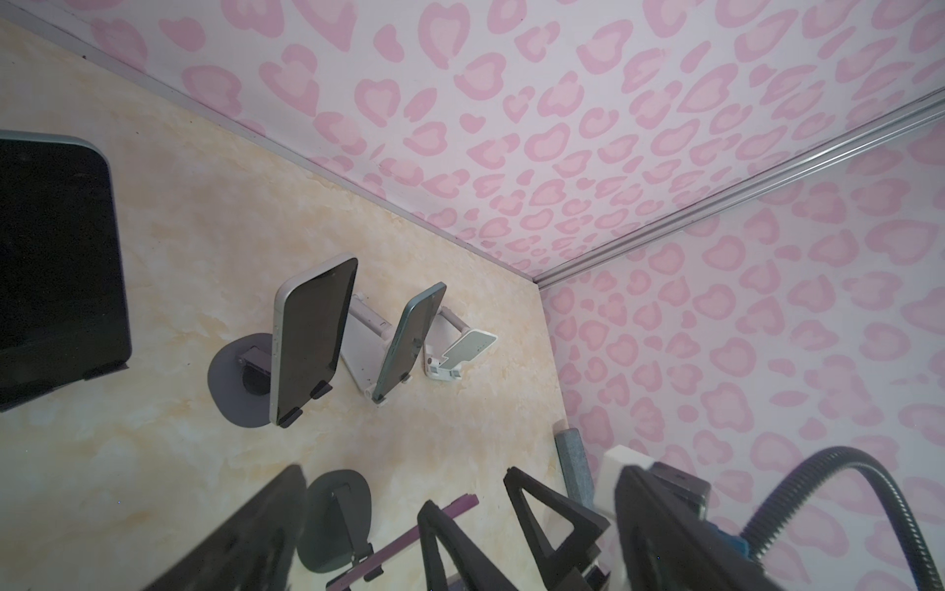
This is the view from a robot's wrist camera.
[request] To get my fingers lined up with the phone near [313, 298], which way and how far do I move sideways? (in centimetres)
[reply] The left-right offset of the phone near [313, 298] with respect to the end effector is 10.3 centimeters to the left.
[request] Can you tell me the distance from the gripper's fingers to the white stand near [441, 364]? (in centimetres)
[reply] Right now, the white stand near [441, 364] is 41.2 centimeters from the gripper tips.
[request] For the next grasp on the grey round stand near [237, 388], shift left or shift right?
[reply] For alignment with the grey round stand near [237, 388], the direction of travel is left.
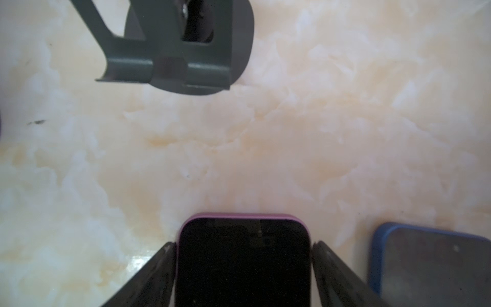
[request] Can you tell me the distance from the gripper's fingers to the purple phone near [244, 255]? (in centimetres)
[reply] Right now, the purple phone near [244, 255] is 0.2 centimeters from the gripper tips.
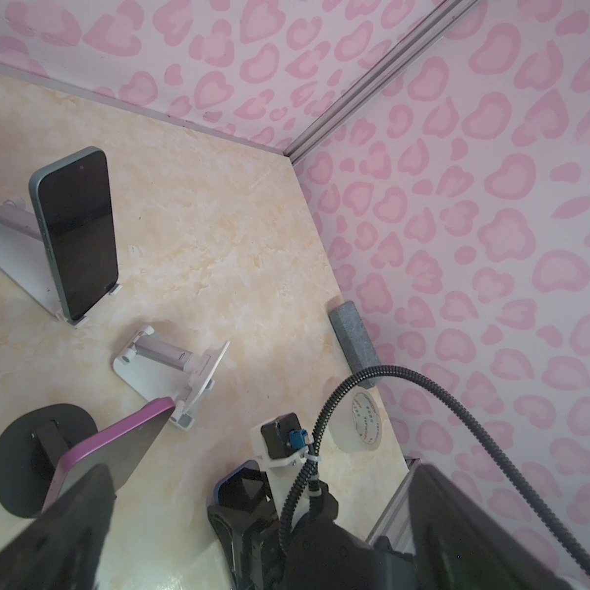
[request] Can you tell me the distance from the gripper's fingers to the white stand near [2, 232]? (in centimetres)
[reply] Right now, the white stand near [2, 232] is 35.5 centimeters from the gripper tips.
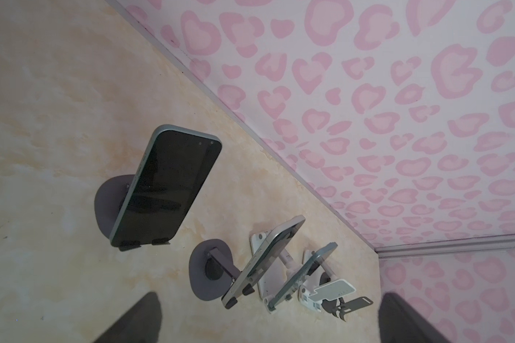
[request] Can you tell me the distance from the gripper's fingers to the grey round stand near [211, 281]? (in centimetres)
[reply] Right now, the grey round stand near [211, 281] is 31.9 centimeters from the gripper tips.
